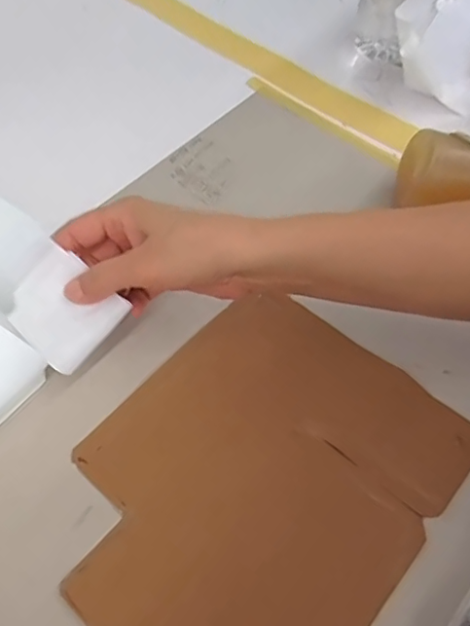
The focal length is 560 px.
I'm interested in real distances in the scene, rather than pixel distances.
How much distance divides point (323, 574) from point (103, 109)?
0.481 m

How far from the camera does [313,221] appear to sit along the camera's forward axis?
12.58 inches

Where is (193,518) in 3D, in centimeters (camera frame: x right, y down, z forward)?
(-2.5, 12.4, 33.6)

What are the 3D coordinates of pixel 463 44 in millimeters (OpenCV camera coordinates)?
(215, -254, 549)

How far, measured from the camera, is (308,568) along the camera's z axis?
0.329 metres

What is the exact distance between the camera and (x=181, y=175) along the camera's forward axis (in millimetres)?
483

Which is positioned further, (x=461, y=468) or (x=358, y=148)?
(x=358, y=148)

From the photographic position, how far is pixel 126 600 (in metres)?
0.306

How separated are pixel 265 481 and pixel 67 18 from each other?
0.533 meters

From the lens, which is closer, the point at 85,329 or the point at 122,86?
the point at 85,329

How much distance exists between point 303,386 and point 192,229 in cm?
13.1

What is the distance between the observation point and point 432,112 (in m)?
0.548

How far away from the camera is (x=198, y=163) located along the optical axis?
49.3 cm

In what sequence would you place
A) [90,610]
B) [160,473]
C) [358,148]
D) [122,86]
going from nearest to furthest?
[90,610] < [160,473] < [358,148] < [122,86]

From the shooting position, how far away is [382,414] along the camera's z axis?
0.375 meters

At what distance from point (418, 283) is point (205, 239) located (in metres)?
0.122

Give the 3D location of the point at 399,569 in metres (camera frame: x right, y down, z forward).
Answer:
(0.094, 0.147, 0.328)

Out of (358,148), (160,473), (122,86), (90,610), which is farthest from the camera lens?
(122,86)

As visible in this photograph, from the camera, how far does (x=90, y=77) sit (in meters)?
0.586

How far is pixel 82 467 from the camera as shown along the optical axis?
34.4 cm

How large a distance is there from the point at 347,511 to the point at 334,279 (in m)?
0.140

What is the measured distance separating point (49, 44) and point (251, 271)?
42.9 centimetres
